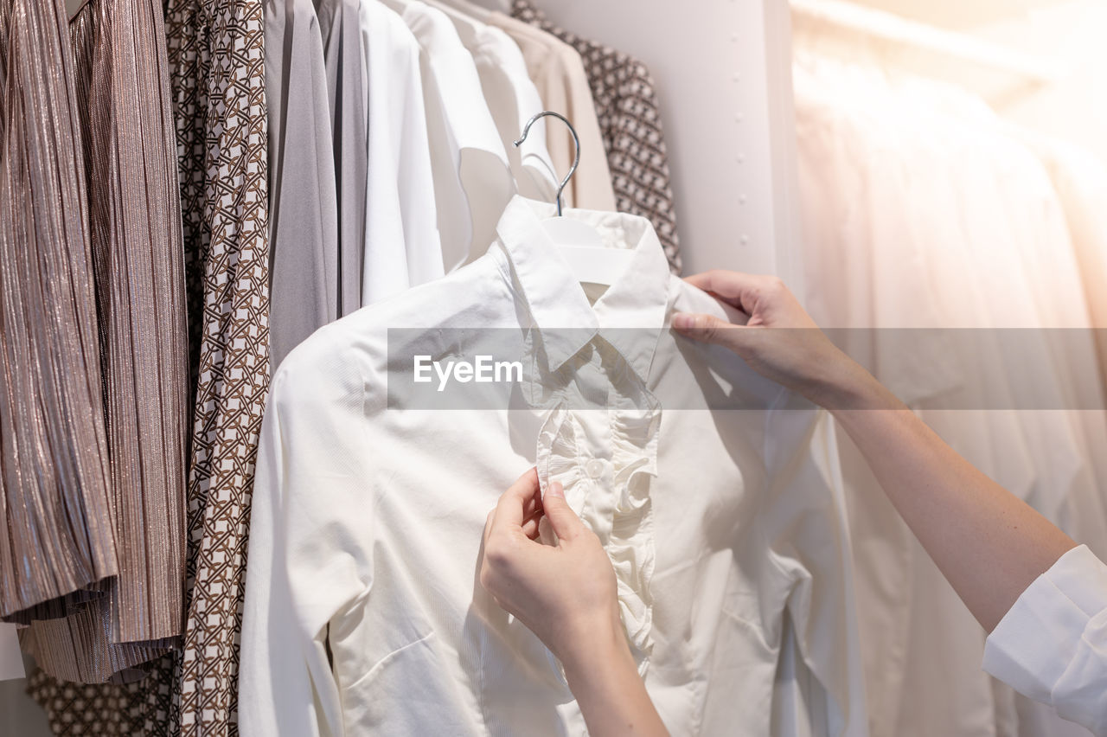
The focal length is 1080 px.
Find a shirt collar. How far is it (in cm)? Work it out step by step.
Position in the image: (567, 293)
Opposite edges: (501, 218), (657, 336)
Apparent size = √((657 - 501)² + (336 - 218)²) = 196 px
Real size ≈ 15.0 cm
Distance from the camera = focal length × real size / apparent size = 1080 × 15.0 / 196 = 82.7 cm
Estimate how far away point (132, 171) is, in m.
0.735
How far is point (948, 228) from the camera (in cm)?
111.4
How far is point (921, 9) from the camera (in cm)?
110.1
